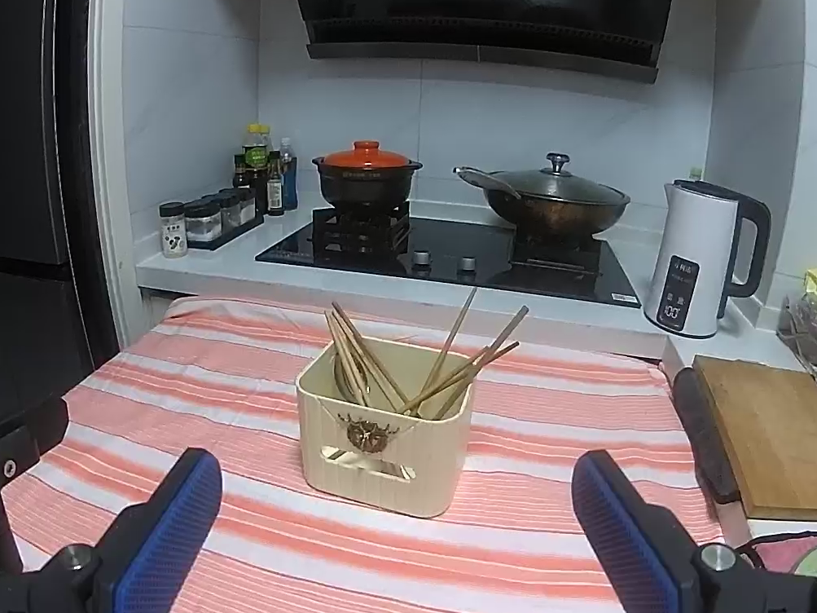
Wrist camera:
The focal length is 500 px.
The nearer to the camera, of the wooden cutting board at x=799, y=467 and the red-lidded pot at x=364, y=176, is the wooden cutting board.
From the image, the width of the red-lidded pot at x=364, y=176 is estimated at 8.0 in.
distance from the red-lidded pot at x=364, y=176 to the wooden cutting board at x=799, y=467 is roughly 36.4 in
